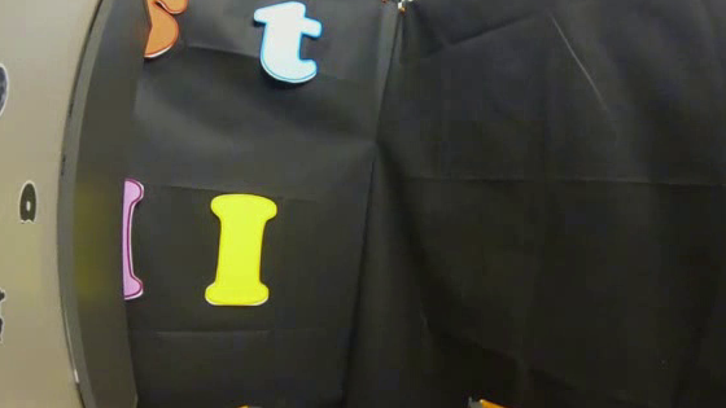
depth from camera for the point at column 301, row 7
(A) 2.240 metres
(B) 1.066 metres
(B) 1.066 metres
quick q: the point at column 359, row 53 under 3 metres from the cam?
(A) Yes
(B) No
(A) Yes
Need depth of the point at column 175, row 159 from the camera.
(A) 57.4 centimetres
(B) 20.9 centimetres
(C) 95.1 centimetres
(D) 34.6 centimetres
(C) 95.1 centimetres
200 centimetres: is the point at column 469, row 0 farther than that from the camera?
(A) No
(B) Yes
(A) No
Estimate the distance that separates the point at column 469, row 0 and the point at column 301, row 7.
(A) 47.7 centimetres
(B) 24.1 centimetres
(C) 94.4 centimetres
(A) 47.7 centimetres
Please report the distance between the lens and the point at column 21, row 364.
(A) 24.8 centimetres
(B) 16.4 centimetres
(A) 24.8 centimetres
